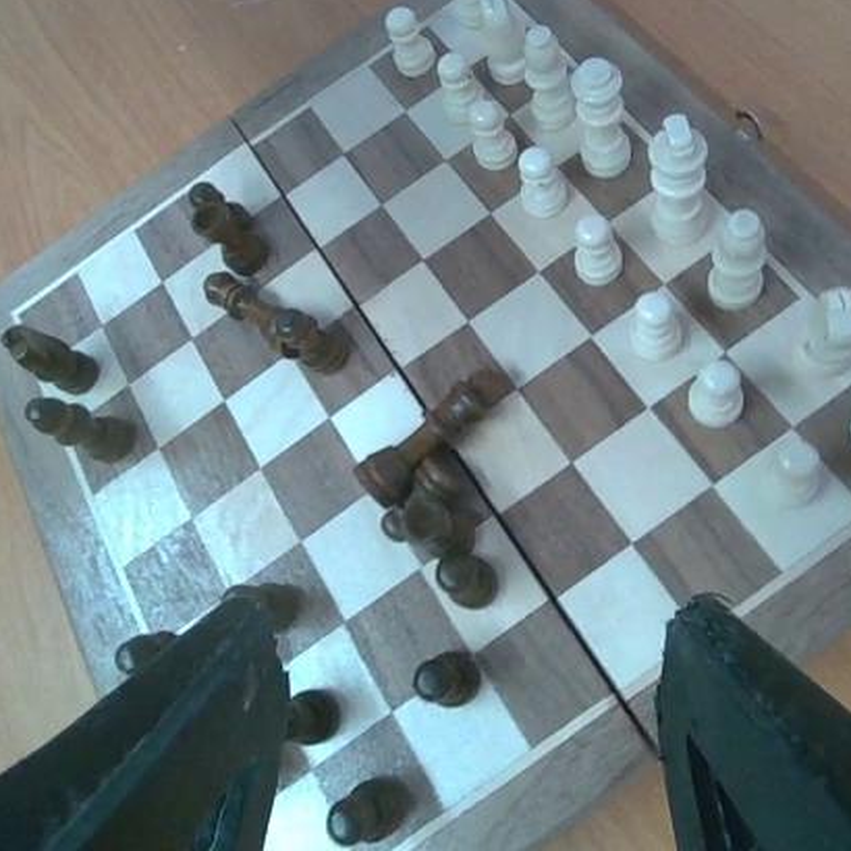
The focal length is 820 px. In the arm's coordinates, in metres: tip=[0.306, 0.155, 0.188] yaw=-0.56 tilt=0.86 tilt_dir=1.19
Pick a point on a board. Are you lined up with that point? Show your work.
Board: pixel (613, 509)
Spot straight below the gripper: (582, 670)
Error right in the image: about 0.011 m
Error up in the image: about 0.046 m
Image right, in the arm's axes = (cos(yaw), sin(yaw)) = (cos(-0.56), sin(-0.56)) = (0.847, -0.531)
Image up, in the arm's axes = (-sin(yaw), cos(yaw)) = (0.531, 0.847)
Move = error right * image right + error up * image up = 0.011 * (0.847, -0.531) + 0.046 * (0.531, 0.847) = (0.034, 0.033) m
Goal = tip + move = (0.306, 0.155) + (0.034, 0.033) = (0.340, 0.188) m
Distance to move = sqrt(0.034^2 + 0.033^2) = 0.047 m
Lined up (within 0.02 m)? 0.047 >= 0.02, so no
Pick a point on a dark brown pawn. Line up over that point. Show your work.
Dark brown pawn: pixel (106, 436)
Spot straight below the gripper: (582, 670)
Error right in the image: about -0.163 m
Error up in the image: about 0.076 m
Image right, in the arm's axes = (cos(yaw), sin(yaw)) = (cos(-0.56), sin(-0.56)) = (0.847, -0.531)
Image up, in the arm's axes = (-sin(yaw), cos(yaw)) = (0.531, 0.847)
Move = error right * image right + error up * image up = -0.163 * (0.847, -0.531) + 0.076 * (0.531, 0.847) = (-0.098, 0.151) m
Goal = tip + move = (0.306, 0.155) + (-0.098, 0.151) = (0.208, 0.306) m
Distance to move = sqrt((-0.098)^2 + 0.151^2) = 0.180 m
Lined up before moving (within 0.02 m)? 0.180 >= 0.02, so no
